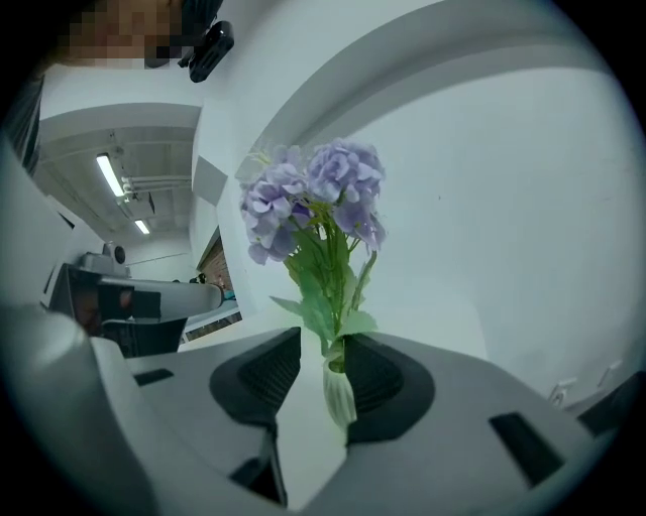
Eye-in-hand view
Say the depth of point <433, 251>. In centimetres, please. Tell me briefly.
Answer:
Point <433, 251> has a depth from the camera of 34.6 centimetres.
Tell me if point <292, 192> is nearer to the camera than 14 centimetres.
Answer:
Yes
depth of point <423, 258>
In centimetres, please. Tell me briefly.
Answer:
Point <423, 258> sits 36.6 centimetres from the camera.
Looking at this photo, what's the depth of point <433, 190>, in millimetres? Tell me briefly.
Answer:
Point <433, 190> sits 320 millimetres from the camera.
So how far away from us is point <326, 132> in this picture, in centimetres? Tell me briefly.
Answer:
Point <326, 132> appears at a camera distance of 45.1 centimetres.
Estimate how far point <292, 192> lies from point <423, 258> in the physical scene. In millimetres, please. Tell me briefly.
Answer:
A straight line from point <423, 258> to point <292, 192> would be 394 millimetres long.
